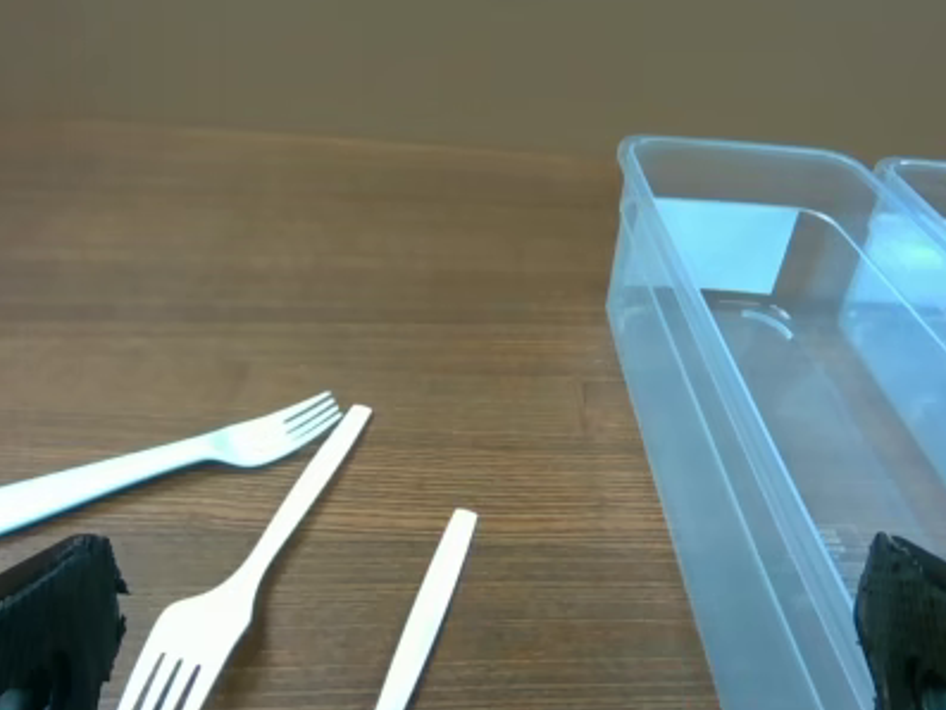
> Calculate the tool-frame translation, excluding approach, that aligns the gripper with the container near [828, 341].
19.0 cm to the right, 14.1 cm down
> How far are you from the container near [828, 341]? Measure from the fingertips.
39.0 cm
